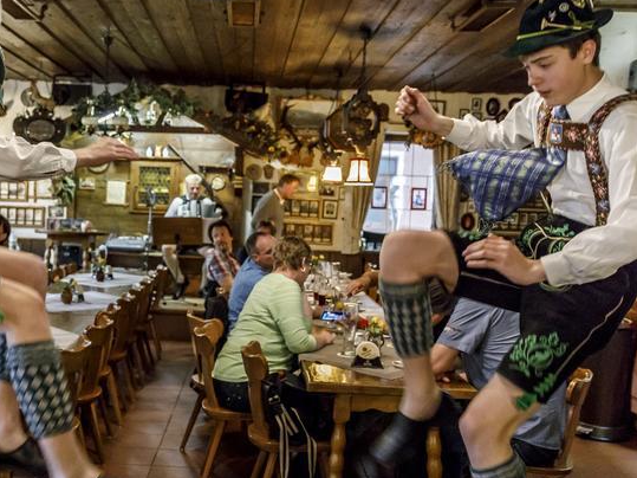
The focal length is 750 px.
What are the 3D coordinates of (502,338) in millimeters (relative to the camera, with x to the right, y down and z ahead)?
(883, 488, 3855)

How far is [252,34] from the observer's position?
774cm

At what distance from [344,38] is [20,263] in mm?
6307

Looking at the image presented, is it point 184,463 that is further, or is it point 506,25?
point 506,25

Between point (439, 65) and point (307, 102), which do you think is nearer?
point (439, 65)

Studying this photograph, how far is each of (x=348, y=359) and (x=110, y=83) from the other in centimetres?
782

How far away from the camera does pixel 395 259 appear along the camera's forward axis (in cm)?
190

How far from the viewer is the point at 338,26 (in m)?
7.19

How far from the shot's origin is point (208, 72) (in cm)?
1024

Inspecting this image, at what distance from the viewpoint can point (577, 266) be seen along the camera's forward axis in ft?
5.72

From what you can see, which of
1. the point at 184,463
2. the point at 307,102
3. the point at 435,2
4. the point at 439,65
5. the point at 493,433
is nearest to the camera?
the point at 493,433

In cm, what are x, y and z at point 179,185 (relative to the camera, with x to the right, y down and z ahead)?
(-253, -98, 1344)

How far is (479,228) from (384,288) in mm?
310

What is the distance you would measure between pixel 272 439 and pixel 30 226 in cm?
922

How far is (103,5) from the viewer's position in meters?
6.41

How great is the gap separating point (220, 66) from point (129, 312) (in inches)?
176

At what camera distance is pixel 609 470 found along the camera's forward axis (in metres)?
5.95

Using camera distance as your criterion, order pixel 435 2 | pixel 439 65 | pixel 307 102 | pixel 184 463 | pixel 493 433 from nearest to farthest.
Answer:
pixel 493 433, pixel 184 463, pixel 435 2, pixel 439 65, pixel 307 102

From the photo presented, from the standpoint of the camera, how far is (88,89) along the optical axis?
1066cm

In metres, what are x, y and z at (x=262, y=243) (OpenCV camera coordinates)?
(-0.44, 0.03, 5.89)

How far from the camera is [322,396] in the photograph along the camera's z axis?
4.38 m

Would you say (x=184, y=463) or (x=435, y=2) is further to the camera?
(x=435, y=2)

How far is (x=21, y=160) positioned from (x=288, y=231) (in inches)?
396
